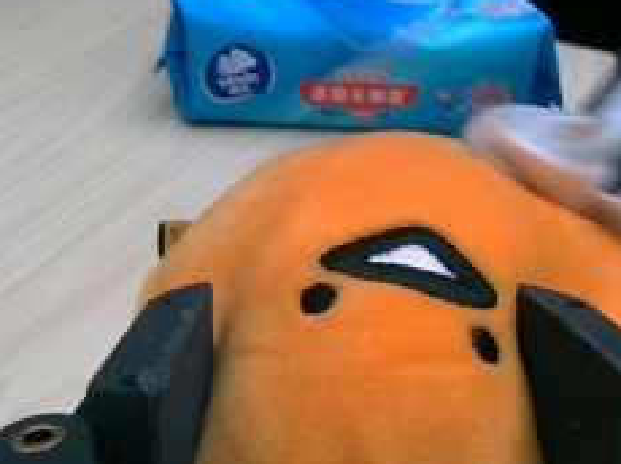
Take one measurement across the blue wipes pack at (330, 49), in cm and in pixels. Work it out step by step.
Actual span: about 19.6 cm
Opposite edges: (163, 49), (554, 49)
Span in the image = 554 - 163 = 391 px
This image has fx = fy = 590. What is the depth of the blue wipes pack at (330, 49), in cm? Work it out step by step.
Distance from the camera = focal length * actual span / span in the image = 590 * 19.6 / 391 = 29.6 cm
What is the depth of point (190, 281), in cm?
10.5
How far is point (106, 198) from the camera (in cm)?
26.3
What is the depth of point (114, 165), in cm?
28.3
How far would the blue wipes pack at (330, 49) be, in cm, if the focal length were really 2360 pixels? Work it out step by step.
Distance from the camera = focal length * actual span / span in the image = 2360 * 19.6 / 391 = 118.3 cm
